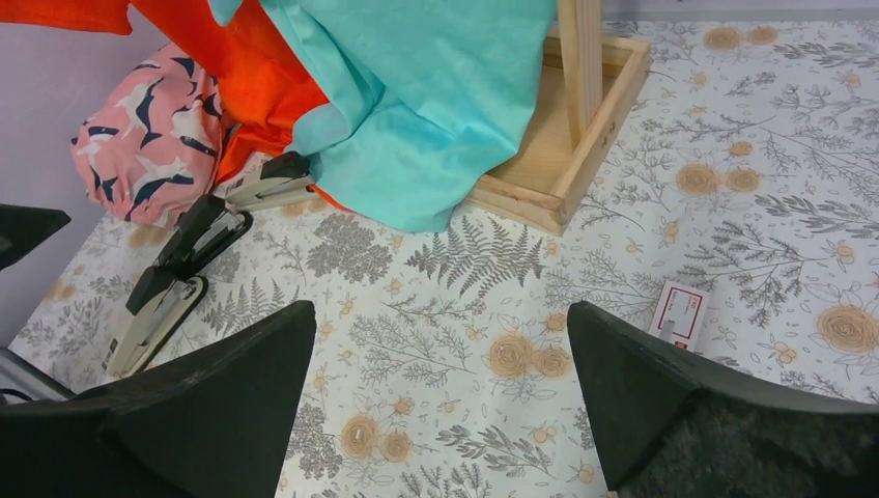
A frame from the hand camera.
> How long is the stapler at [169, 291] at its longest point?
about 24.9 cm
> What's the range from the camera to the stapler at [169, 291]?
about 57.1 cm
